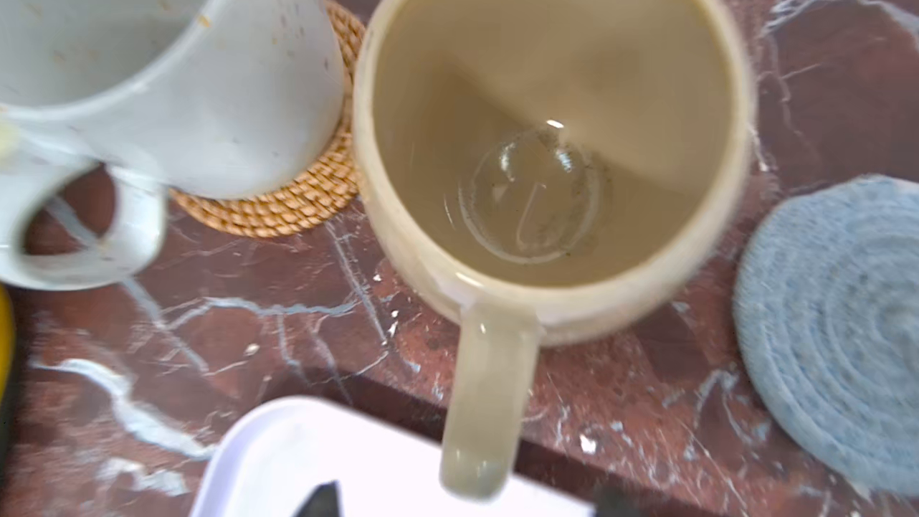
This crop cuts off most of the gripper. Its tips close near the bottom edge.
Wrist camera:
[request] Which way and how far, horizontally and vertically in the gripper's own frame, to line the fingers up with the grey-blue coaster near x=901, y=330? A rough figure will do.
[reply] Go 16 centimeters to the right and 2 centimeters down.
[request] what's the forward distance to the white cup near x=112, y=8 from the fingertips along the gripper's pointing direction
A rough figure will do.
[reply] Roughly 13 centimeters ahead of the tips.
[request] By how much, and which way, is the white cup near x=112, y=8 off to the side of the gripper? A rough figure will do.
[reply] Best guess: 12 centimeters to the left.
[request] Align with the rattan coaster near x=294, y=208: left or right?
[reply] Pretty sure it's left.
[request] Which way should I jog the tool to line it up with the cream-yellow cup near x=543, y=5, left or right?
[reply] I'd say right.
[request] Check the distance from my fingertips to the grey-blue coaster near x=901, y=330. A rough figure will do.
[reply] 18 centimeters away.
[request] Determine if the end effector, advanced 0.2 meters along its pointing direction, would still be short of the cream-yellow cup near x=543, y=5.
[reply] No
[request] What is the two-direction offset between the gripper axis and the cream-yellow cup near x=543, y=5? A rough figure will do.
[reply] To line the gripper up with the cream-yellow cup near x=543, y=5 in its own frame, it should move 2 centimeters to the right and 8 centimeters up.
